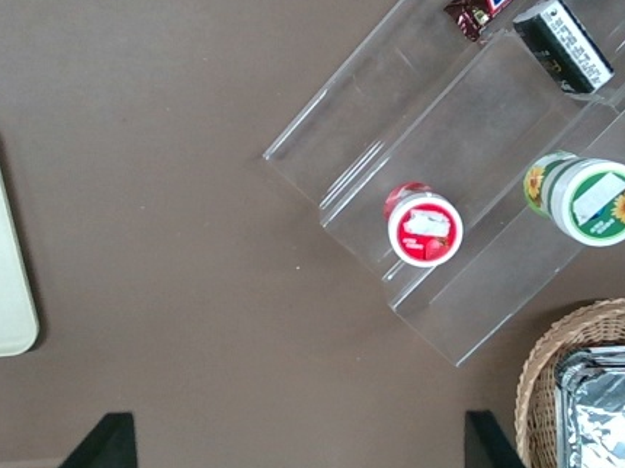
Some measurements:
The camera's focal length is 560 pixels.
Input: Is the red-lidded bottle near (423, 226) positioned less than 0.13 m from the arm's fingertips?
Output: No
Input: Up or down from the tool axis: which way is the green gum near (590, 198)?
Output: Shift up.
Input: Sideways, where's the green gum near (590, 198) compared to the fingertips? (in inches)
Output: Best guess: 6.5 in to the right.
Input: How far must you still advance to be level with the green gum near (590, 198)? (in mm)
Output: 201 mm more.
